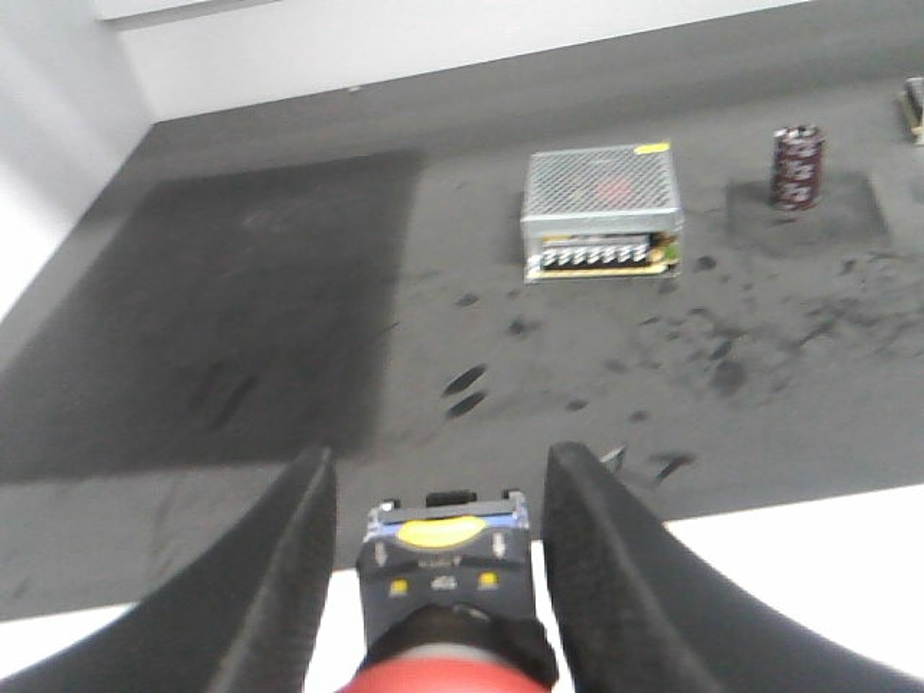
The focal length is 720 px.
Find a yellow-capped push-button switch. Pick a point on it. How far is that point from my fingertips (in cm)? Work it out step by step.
Where the fingertips would meet: pixel (443, 495), depth: about 12.0 cm
Yellow-capped push-button switch: pixel (448, 533), depth: about 11.6 cm
Forward = object depth - fingertip depth = 11.6 - 12.0 = -0.4 cm
Right of the fingertips: about 0.1 cm
Down from the fingertips: about 0.5 cm
Total distance = sqrt(forward^2 + right^2 + down^2) = sqrt((-0.4)^2 + 0.1^2 + 0.5^2) = 0.6 cm
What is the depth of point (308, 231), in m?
0.599
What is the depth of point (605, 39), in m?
0.901
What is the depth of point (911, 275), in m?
0.421
